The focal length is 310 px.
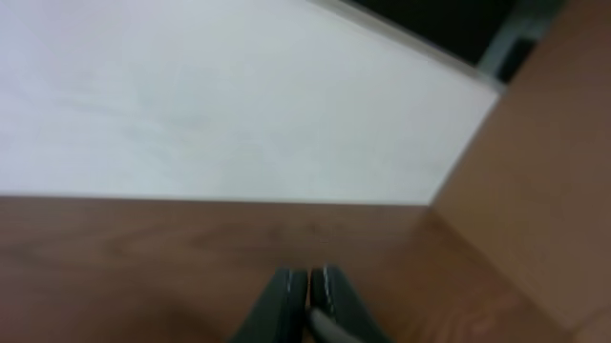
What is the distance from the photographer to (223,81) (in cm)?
44.2

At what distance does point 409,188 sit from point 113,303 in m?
0.679

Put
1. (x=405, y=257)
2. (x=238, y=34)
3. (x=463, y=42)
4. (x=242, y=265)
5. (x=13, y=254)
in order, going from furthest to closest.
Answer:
(x=463, y=42) > (x=405, y=257) > (x=242, y=265) > (x=238, y=34) > (x=13, y=254)

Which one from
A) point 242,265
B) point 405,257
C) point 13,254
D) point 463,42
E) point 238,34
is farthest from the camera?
point 463,42

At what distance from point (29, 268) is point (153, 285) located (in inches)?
4.85

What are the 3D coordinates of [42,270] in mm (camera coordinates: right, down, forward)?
(-285, 105, 329)

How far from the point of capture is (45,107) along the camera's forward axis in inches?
14.27

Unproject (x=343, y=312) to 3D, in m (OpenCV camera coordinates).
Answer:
(0.007, 0.030, 0.066)

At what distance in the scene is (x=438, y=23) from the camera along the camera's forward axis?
64.0 centimetres

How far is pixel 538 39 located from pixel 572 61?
9.4 centimetres

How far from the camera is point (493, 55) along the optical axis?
74.5cm

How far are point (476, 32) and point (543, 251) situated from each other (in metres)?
0.507

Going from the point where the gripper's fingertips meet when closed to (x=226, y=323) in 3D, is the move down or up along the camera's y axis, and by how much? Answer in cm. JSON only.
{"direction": "down", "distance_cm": 14.4}

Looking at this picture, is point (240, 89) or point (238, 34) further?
point (240, 89)

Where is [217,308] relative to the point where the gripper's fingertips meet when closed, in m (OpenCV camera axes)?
(-0.109, 0.131, 0.279)

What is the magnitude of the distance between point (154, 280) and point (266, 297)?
0.362 meters

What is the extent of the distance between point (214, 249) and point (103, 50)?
0.952ft

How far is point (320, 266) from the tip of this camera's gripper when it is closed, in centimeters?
43.4

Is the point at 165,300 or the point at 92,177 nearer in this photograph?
the point at 165,300

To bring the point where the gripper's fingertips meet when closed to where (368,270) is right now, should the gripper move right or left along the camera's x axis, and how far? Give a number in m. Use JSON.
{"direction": "right", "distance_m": 0.108}

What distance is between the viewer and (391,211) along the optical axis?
79.4 cm

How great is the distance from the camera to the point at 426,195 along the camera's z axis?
865 mm

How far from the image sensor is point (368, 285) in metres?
0.520

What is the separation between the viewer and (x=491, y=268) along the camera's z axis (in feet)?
2.444

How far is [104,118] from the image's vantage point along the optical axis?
39.7cm

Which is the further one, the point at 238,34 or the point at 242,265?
the point at 242,265

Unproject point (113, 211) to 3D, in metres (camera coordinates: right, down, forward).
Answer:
(-0.275, 0.056, 0.433)
